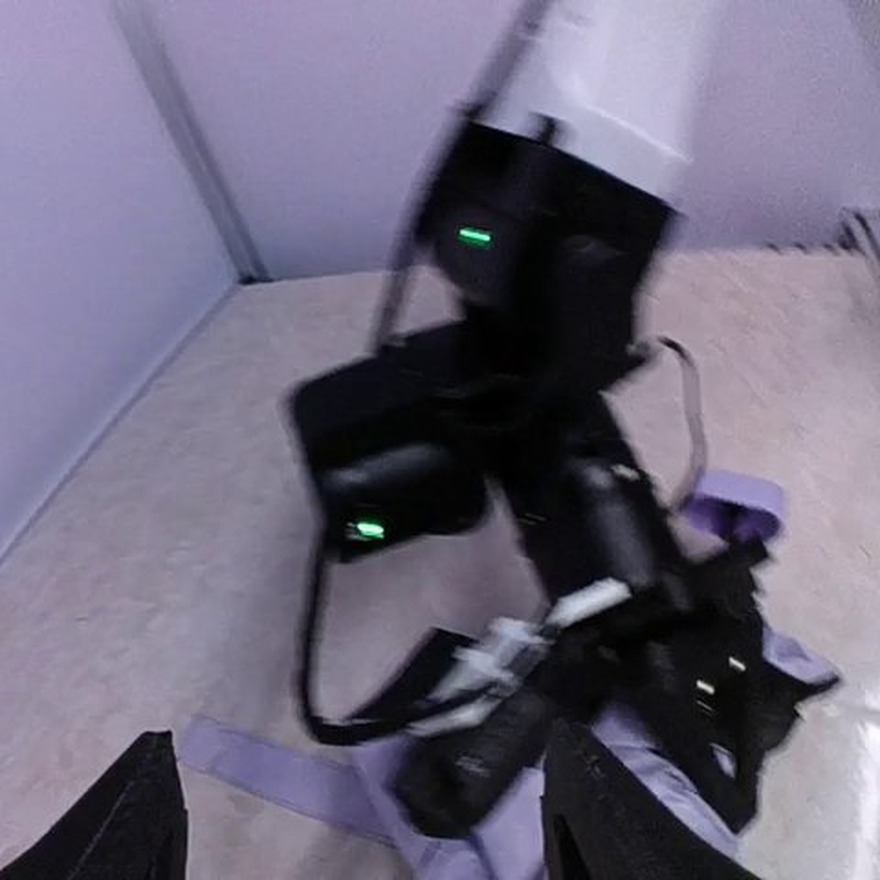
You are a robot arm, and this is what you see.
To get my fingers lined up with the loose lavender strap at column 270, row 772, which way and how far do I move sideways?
0.044 m left

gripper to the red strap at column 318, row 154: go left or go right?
Not in view

